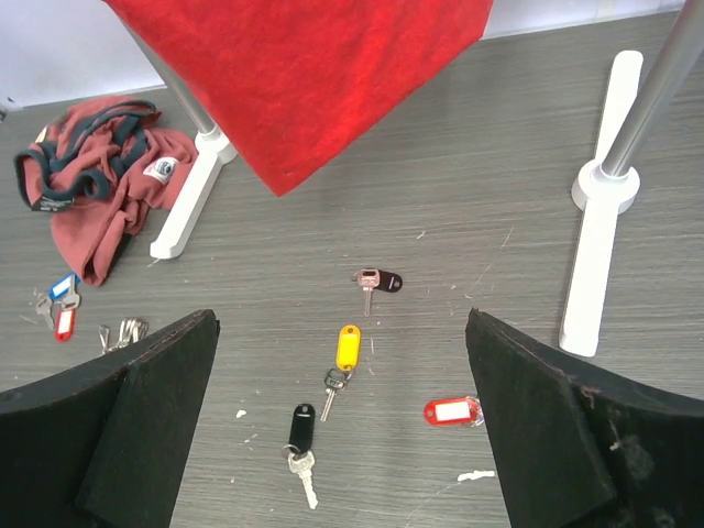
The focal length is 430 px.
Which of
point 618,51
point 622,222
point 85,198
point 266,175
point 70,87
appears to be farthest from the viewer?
point 70,87

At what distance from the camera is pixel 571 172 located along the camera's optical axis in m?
0.477

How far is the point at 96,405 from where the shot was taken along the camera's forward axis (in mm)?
79

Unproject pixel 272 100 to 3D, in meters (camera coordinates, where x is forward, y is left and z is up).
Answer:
(0.310, 0.053, 0.121)

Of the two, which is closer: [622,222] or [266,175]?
[266,175]

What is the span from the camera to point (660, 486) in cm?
6.1

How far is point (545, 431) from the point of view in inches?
3.62

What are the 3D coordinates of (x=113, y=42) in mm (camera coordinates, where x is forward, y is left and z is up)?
(678, 368, 359)

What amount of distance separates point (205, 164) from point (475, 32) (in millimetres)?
372

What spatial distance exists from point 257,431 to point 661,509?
16.38 inches

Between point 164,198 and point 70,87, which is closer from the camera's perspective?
point 164,198

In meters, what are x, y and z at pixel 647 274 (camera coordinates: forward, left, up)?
(0.412, -0.290, -0.005)

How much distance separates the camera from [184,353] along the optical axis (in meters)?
0.122

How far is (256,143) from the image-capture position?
331mm

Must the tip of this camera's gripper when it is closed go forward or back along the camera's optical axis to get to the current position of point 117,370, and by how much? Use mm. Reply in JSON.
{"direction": "back", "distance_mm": 59}

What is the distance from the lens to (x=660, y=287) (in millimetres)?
404

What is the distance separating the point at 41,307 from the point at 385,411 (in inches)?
18.90

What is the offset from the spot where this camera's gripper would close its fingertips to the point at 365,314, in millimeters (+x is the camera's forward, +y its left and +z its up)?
(312, -23, -30)

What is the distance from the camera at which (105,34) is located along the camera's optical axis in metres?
0.666

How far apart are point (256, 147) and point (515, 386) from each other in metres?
0.282

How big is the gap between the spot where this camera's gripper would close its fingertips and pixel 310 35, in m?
0.236

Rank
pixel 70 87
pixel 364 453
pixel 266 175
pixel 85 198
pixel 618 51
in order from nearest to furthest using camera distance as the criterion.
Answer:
pixel 266 175
pixel 364 453
pixel 618 51
pixel 85 198
pixel 70 87

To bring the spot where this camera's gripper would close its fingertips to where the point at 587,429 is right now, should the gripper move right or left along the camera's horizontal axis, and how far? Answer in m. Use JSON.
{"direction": "right", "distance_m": 0.045}

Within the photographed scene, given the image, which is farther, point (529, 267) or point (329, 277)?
point (329, 277)

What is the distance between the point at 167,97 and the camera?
0.708m

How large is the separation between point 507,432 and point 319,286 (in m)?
0.384

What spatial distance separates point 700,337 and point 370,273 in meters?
0.309
